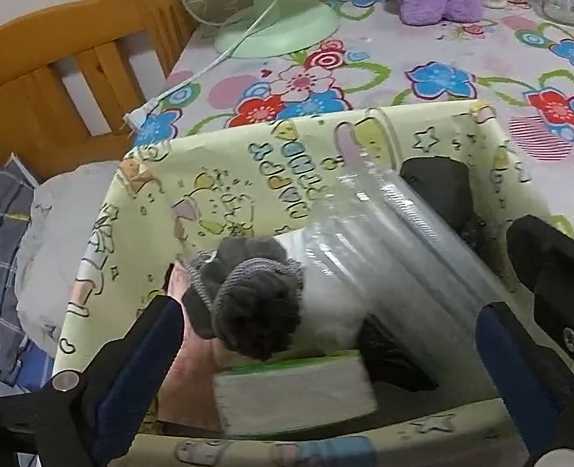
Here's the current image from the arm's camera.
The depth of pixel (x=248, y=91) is 40.1 cm.
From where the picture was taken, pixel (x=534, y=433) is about 6.3 cm away.
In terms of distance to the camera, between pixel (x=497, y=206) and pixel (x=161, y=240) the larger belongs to pixel (x=161, y=240).
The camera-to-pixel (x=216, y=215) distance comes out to 22.3 cm.
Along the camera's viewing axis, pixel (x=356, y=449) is 9.4 cm out.
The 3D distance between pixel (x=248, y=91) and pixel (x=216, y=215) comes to 22.8 cm.
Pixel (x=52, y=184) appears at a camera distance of 55.9 cm.
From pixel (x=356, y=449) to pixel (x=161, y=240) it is 15.9 cm.
